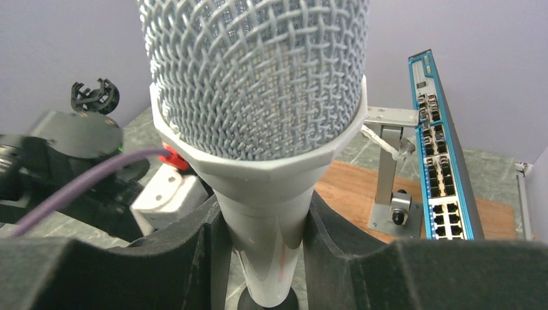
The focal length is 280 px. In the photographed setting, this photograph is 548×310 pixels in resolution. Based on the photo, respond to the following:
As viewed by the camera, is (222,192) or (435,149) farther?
(435,149)

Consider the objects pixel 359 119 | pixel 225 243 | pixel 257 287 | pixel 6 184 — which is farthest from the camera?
pixel 6 184

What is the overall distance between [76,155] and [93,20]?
2.615 feet

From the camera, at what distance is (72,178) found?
0.23 meters

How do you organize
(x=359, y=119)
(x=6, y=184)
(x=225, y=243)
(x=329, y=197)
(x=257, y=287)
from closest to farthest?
(x=359, y=119) → (x=225, y=243) → (x=257, y=287) → (x=6, y=184) → (x=329, y=197)

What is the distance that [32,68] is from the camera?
70.5cm

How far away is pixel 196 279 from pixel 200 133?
0.131 feet

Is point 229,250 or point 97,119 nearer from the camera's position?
point 229,250

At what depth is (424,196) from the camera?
33.2cm

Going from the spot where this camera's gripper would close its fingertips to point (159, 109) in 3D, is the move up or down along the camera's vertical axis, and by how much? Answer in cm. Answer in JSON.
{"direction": "up", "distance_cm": 3.0}

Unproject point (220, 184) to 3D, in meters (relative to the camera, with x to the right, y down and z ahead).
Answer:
(-0.015, 0.008, 0.073)

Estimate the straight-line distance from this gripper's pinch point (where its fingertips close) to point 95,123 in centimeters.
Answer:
19.3

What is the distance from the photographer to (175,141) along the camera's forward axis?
69 millimetres

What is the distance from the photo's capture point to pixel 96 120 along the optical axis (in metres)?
0.25

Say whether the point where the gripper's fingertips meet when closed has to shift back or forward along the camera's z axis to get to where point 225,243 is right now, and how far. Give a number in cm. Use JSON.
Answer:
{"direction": "back", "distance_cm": 3.8}

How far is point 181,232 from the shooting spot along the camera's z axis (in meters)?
0.08

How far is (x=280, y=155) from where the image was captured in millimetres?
67

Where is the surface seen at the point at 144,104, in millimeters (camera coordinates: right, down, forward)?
(-502, -182, 1040)

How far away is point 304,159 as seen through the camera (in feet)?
0.22

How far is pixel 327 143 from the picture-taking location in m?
0.07

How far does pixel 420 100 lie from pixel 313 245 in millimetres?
435

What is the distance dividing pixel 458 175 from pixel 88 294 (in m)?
0.37

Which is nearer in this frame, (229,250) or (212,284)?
(212,284)

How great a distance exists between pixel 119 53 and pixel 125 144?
0.30 metres

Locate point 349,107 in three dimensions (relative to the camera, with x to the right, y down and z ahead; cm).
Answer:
(1.8, -1.2, 7.0)

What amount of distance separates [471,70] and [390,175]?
0.33 m

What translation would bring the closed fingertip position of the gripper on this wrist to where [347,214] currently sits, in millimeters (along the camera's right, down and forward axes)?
(156, 114, 461)
